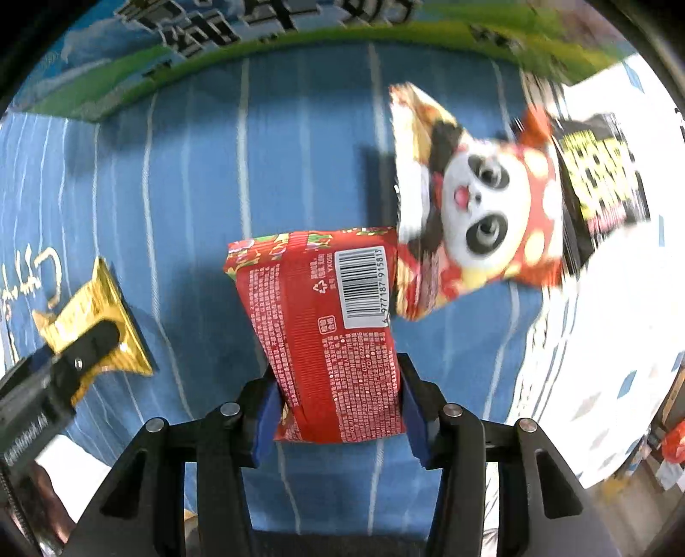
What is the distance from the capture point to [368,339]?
0.086 m

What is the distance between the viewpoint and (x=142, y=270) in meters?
0.119

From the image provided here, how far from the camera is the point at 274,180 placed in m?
0.108

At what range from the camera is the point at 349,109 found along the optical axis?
0.099 meters

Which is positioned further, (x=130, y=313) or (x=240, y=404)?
(x=130, y=313)

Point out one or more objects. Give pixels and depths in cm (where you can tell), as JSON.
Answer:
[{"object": "panda snack bag", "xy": [475, 202]}, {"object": "red snack packet", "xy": [326, 326], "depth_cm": 8.5}]

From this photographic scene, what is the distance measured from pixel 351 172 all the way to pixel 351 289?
0.055 m

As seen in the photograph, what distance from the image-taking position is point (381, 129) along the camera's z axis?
0.329 feet

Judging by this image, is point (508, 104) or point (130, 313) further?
point (130, 313)

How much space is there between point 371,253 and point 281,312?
0.035 meters

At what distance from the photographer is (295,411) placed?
0.303ft

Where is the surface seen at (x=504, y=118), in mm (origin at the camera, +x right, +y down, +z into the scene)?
(82, -85, 92)

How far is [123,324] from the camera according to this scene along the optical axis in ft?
0.401

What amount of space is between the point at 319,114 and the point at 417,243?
7.3 centimetres

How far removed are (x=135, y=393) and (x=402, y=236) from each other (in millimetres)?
206

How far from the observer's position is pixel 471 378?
12.5cm

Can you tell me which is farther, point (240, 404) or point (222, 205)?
point (222, 205)

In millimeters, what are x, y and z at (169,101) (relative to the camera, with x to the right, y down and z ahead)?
(-101, -110, 100)
